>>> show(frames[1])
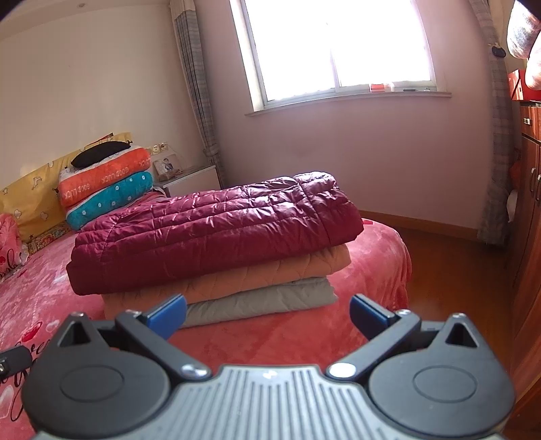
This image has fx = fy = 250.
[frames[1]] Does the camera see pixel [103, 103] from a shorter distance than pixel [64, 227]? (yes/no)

no

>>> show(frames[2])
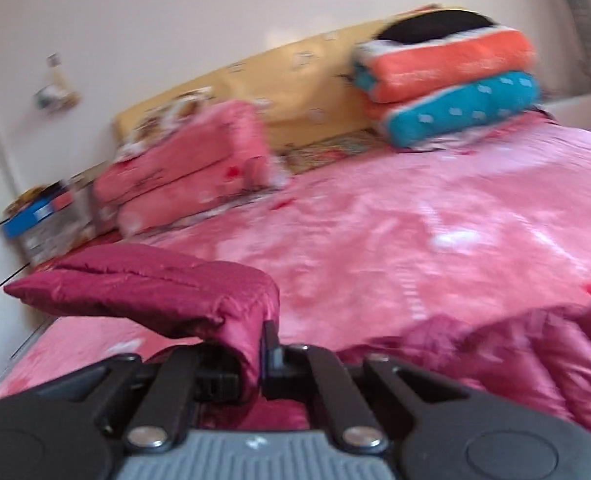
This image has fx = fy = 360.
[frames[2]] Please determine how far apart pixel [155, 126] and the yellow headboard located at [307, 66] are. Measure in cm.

75

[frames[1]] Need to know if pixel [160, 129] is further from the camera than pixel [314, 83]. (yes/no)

yes

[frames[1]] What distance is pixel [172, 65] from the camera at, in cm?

182

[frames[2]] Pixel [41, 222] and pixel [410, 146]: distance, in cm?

172

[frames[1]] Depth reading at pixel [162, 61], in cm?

173

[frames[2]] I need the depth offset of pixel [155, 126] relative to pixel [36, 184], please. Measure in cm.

-56

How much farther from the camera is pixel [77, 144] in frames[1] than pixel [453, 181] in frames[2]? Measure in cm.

66

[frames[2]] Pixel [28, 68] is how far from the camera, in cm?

143

